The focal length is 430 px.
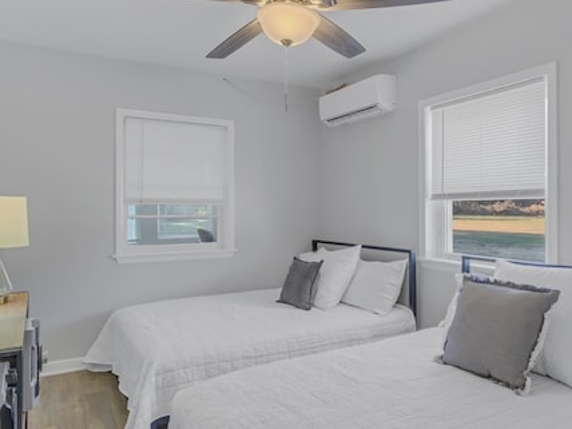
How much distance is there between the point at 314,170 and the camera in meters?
4.53

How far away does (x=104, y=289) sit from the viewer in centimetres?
353

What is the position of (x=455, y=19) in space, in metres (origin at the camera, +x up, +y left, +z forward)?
(1.28, -1.11, 2.80)

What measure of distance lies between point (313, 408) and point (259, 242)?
276cm

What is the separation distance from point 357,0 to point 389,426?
1.76 m

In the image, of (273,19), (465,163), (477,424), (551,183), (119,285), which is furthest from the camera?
(119,285)

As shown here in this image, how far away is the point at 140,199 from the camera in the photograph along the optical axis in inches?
146

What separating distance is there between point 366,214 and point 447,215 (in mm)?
798

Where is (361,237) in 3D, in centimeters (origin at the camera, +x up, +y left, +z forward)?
(-21, -69, 391)

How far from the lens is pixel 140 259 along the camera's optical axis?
12.0 ft

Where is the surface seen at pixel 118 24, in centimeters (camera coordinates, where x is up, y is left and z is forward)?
(128, 113, 289)

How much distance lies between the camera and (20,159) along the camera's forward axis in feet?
10.7

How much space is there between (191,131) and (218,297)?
1525mm

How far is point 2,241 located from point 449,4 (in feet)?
9.25

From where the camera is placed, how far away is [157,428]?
2.39 meters

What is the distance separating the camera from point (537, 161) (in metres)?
2.56

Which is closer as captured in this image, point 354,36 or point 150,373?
point 150,373

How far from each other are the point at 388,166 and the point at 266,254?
58.9 inches

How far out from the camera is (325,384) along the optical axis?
5.73 feet

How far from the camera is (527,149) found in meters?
2.62

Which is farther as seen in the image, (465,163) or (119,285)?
(119,285)

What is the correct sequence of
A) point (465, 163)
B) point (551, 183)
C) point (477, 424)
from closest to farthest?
point (477, 424), point (551, 183), point (465, 163)

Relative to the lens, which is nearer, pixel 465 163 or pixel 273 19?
pixel 273 19
